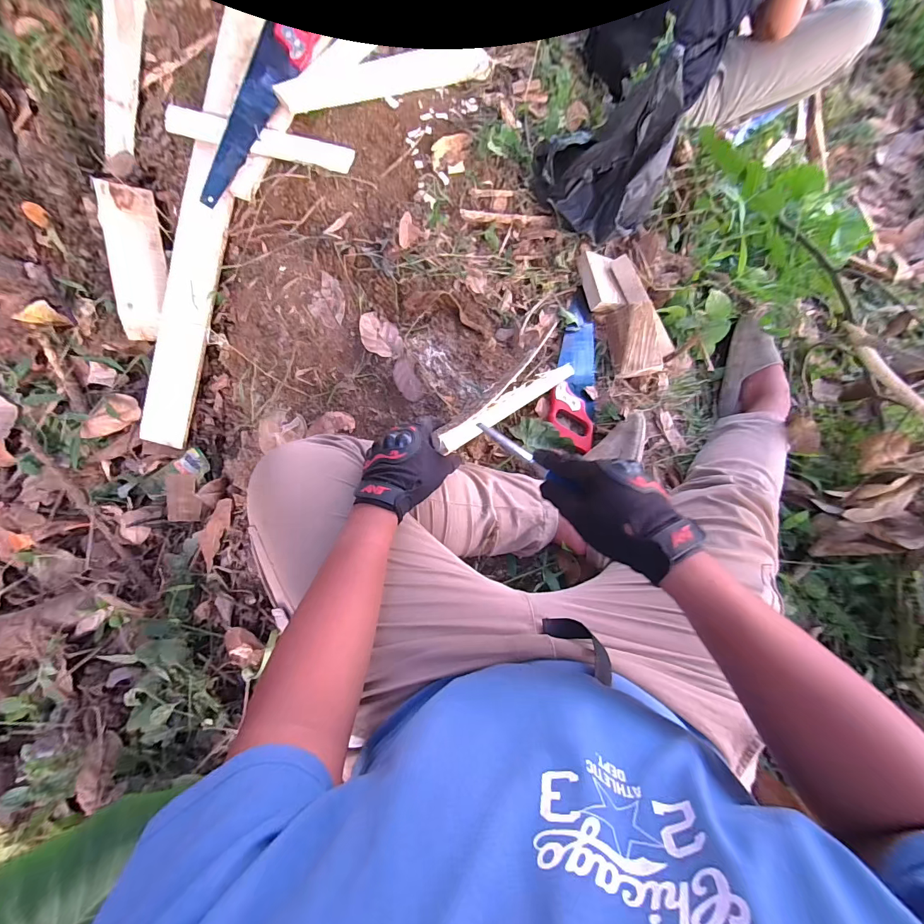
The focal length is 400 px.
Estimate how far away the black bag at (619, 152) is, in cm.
78.4
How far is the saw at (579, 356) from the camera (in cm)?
81.7
